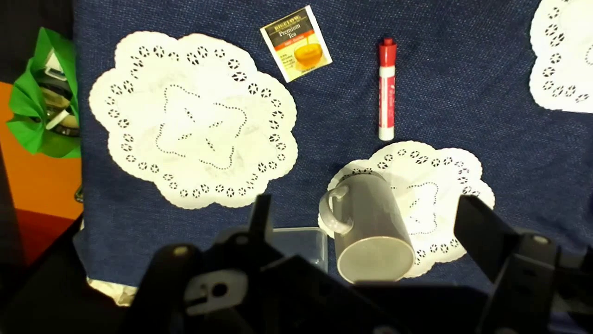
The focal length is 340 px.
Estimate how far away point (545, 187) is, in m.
0.480
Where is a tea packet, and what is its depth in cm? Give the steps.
Position in the image: (299, 43)
Edges: (273, 55), (321, 33)
Apparent size = √((321 − 273)² + (55 − 33)²) = 53 px
Actual size ≈ 5.5 cm
Depth = focal length × actual size / apparent size = 340 × 5.5 / 53 = 35.3 cm
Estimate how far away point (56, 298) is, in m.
0.711
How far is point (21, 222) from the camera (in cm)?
146.5
